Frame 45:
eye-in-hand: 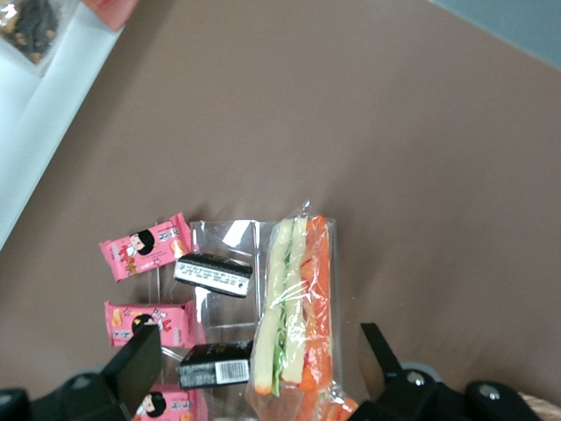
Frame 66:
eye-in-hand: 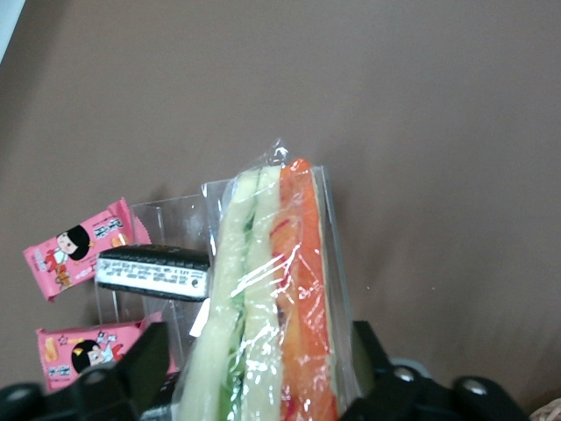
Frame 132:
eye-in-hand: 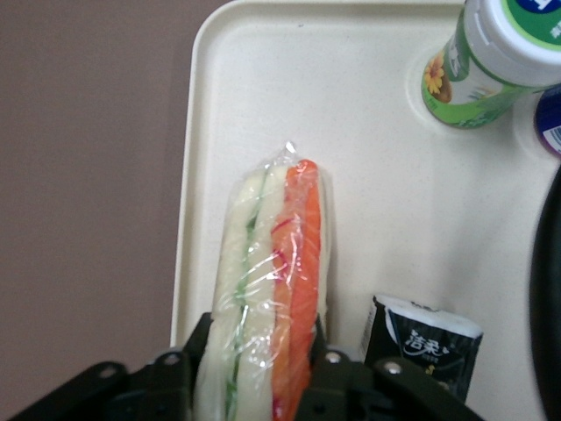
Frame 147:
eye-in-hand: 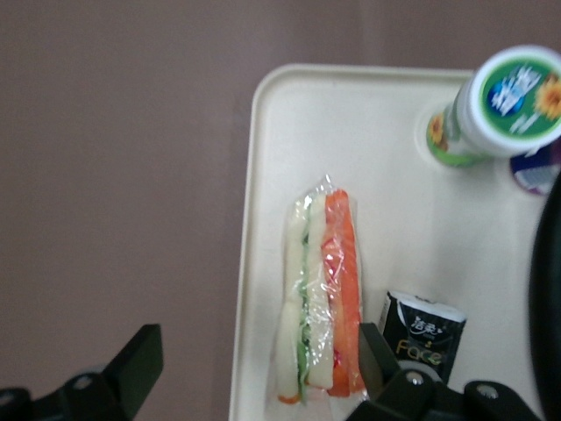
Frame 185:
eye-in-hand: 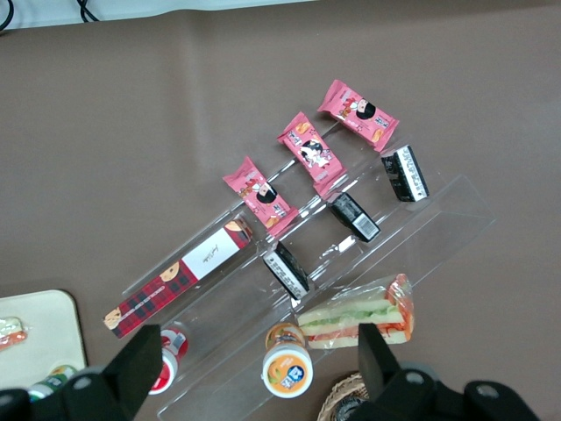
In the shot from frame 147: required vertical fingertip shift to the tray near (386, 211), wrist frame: Up 3.8 cm
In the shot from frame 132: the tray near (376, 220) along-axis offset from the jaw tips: 4.8 cm
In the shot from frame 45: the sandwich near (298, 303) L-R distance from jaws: Right 2.0 cm
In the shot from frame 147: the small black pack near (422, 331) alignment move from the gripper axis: Right 10.5 cm, down 3.9 cm
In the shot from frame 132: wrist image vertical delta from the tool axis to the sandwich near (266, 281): Up 2.5 cm
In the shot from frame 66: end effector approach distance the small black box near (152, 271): 6.4 cm
